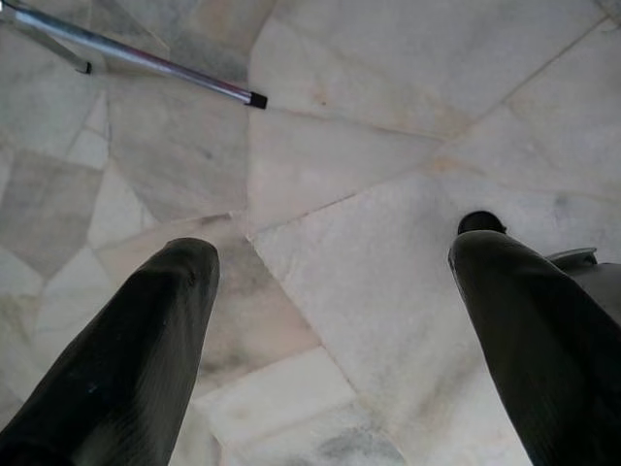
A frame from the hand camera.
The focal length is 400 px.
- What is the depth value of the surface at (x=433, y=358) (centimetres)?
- approx. 63.5 centimetres
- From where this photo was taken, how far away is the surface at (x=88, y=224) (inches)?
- approx. 32.4 inches
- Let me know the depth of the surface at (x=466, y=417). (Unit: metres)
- approx. 0.629 metres
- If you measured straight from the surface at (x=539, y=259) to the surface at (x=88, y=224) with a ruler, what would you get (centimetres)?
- approx. 90.6 centimetres
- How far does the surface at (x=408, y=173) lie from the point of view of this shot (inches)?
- approx. 24.7 inches
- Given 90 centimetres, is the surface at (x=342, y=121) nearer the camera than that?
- yes
